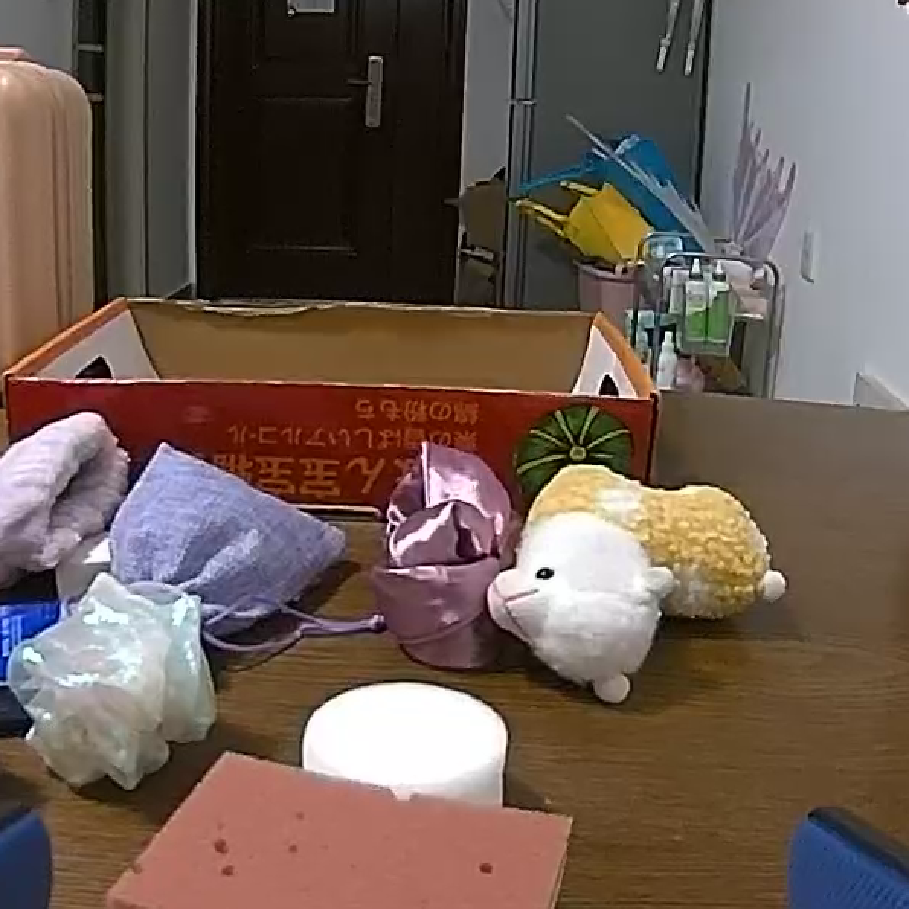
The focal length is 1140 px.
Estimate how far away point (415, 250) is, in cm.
502.9
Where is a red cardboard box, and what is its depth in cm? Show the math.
Location: (314, 401)
Edges: (6, 403), (656, 411)
Size in the image = sqrt((656 - 6)^2 + (411 - 403)^2) = 650 px
True size ≈ 32.6 cm
Depth = focal length * true size / size in the image = 1140 * 32.6 / 650 = 57.2 cm
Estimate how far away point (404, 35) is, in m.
4.643
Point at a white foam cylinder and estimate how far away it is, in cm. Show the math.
Location: (417, 738)
Edges: (305, 726), (506, 750)
Size in the image = sqrt((506 - 305)^2 + (750 - 726)^2) = 202 px
True size ≈ 6.0 cm
Depth = focal length * true size / size in the image = 1140 * 6.0 / 202 = 33.9 cm
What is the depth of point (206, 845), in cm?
27.2
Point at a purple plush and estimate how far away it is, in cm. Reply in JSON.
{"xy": [52, 490], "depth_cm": 46.2}
